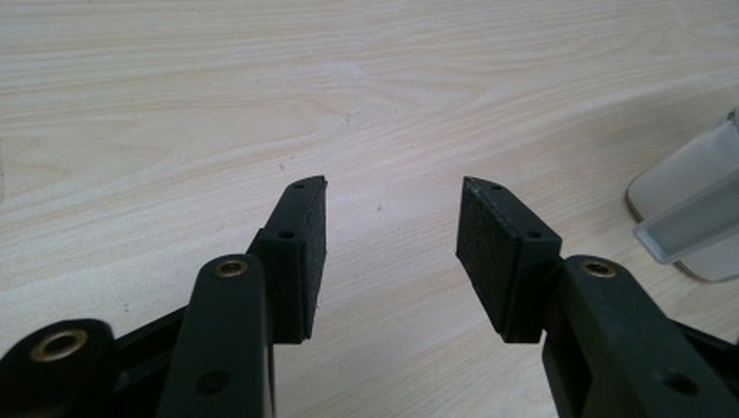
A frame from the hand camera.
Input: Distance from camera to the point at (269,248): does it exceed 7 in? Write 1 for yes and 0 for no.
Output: 0
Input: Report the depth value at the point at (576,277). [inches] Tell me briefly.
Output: Roughly 2.8 in from the viewpoint.
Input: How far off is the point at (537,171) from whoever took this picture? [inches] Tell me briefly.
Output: Roughly 9.0 in from the viewpoint.
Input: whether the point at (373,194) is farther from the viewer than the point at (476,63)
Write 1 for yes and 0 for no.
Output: 0
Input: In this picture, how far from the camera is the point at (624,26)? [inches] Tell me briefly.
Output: 13.7 in.
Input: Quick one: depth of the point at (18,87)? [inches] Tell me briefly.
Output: 7.1 in from the camera.
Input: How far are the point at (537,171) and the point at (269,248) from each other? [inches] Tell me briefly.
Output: Roughly 7.7 in.
